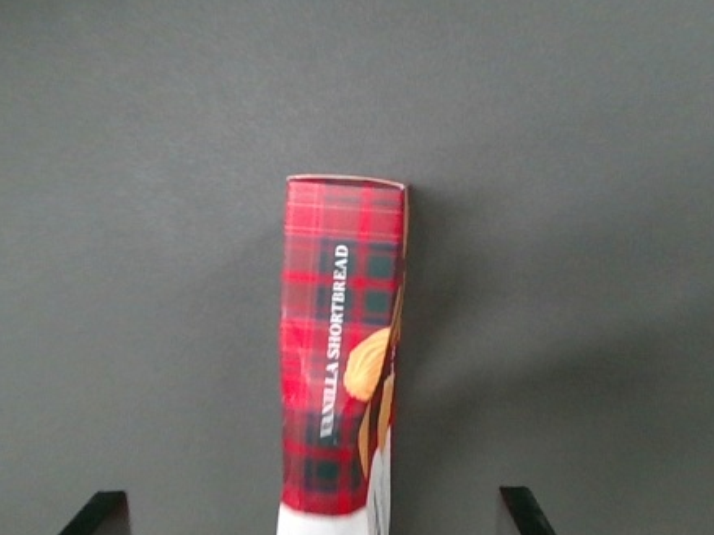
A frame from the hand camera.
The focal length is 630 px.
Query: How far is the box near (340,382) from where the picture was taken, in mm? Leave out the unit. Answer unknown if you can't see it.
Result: 216
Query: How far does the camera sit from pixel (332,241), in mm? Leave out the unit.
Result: 210
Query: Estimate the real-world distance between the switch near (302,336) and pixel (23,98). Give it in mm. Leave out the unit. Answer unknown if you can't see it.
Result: unknown
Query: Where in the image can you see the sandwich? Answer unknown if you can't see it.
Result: unknown
